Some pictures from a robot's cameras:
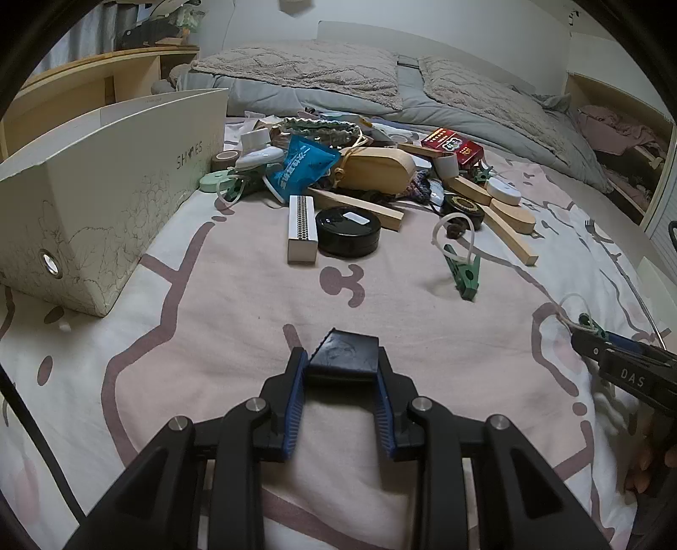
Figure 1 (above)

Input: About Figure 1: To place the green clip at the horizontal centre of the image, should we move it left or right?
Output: left
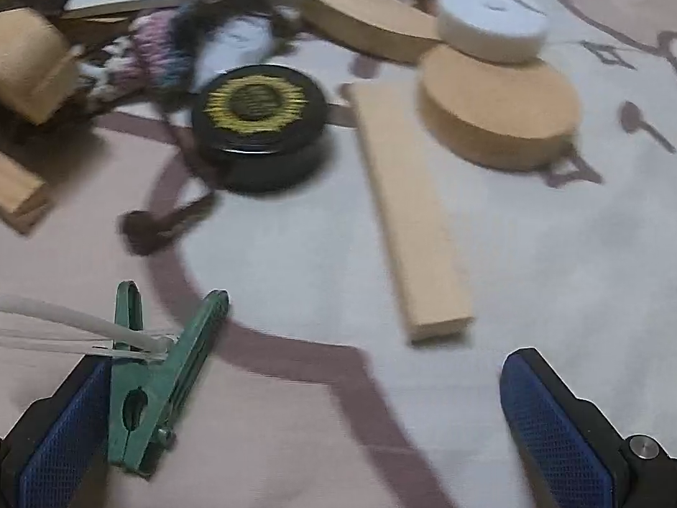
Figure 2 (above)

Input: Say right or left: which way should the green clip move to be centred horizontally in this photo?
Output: right
